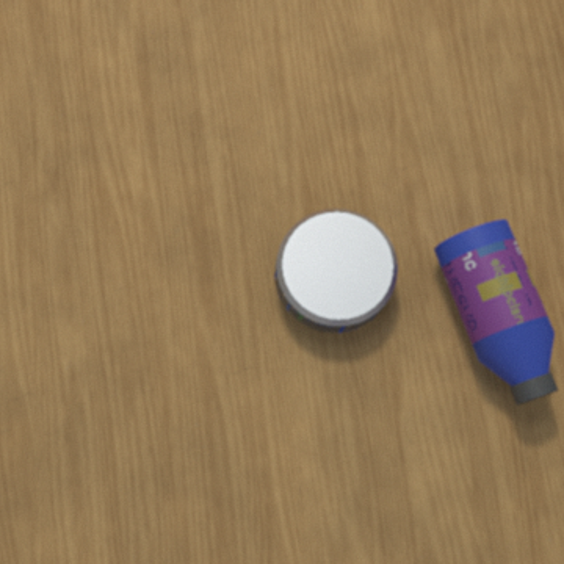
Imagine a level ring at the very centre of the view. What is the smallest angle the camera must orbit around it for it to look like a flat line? about 77 degrees
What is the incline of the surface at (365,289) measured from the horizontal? about 0 degrees
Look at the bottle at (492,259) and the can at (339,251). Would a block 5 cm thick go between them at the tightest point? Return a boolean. false
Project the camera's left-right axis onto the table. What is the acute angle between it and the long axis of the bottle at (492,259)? about 70 degrees
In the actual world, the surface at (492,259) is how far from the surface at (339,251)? about 10 cm
